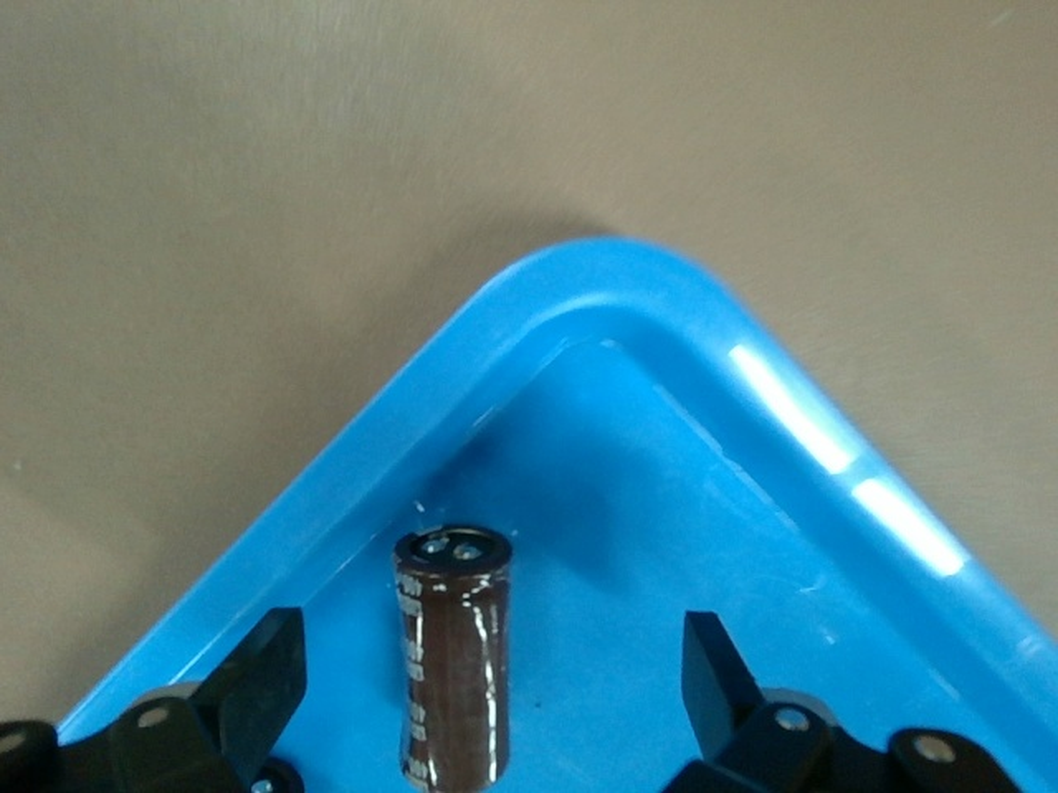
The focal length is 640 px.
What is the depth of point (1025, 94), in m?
0.148
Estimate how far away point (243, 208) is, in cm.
15.9
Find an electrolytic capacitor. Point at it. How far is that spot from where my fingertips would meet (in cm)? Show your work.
Where the fingertips would meet: at (494, 645), depth ≈ 16.4 cm
Electrolytic capacitor: at (453, 653), depth ≈ 14.4 cm
Ahead = object depth − fingertip depth = 14.4 − 16.4 = -2.0 cm
Right of the fingertips ≈ -0.8 cm
Down from the fingertips ≈ -0.6 cm
Straight-line distance = √(ahead² + right² + down²) = √((-2.0)² + (-0.8)² + (-0.6)²) = 2.2 cm
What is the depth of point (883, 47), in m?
0.147
